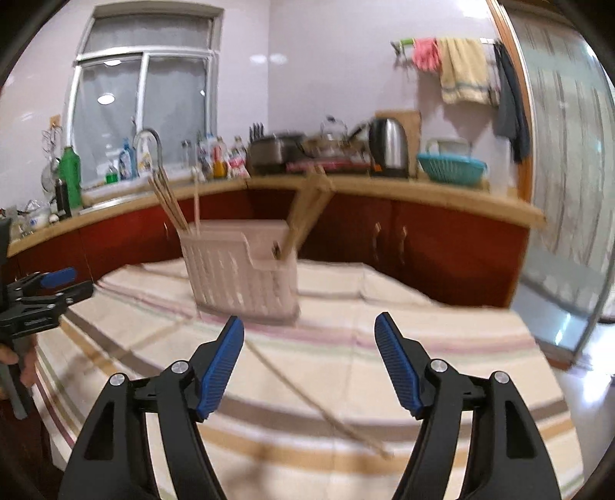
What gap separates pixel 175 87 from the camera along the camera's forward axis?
1.159 metres

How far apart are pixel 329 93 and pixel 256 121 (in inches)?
25.45

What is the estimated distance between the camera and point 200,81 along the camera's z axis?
1269 mm

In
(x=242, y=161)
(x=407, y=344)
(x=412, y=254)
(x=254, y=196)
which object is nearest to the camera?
(x=407, y=344)

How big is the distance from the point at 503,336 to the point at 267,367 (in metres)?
0.372

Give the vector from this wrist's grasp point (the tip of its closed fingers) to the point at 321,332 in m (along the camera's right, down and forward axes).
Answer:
(0.018, 0.070, 0.205)

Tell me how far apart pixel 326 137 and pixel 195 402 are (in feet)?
3.312

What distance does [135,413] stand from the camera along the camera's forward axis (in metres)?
0.052

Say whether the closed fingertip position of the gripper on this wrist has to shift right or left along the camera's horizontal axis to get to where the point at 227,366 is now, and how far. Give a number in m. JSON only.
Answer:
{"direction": "left", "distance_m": 0.035}

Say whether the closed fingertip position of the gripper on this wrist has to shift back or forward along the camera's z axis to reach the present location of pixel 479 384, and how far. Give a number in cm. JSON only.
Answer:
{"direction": "back", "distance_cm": 6.6}

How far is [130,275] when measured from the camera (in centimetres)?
52.1

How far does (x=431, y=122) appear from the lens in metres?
0.873

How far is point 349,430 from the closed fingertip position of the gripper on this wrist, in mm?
148

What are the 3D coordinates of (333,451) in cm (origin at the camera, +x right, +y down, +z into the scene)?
(2.2, 17.7, 16.4)

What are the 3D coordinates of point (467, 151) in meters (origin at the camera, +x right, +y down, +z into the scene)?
(0.625, -0.423, 0.700)

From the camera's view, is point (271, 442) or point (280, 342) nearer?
point (271, 442)

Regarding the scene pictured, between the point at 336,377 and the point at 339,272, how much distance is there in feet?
1.034

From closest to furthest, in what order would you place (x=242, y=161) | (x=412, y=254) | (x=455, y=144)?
(x=412, y=254) → (x=455, y=144) → (x=242, y=161)

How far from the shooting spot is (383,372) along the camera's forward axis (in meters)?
0.255

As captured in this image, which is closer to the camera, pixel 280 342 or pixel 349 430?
pixel 349 430

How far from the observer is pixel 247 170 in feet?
4.129

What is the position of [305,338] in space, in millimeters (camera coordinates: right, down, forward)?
(-6, 113, 323)

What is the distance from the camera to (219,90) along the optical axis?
1267 mm

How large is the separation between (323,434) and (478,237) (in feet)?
1.735

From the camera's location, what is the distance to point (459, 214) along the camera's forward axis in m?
0.475

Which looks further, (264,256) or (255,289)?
(264,256)

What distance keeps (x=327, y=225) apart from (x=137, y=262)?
74.4cm
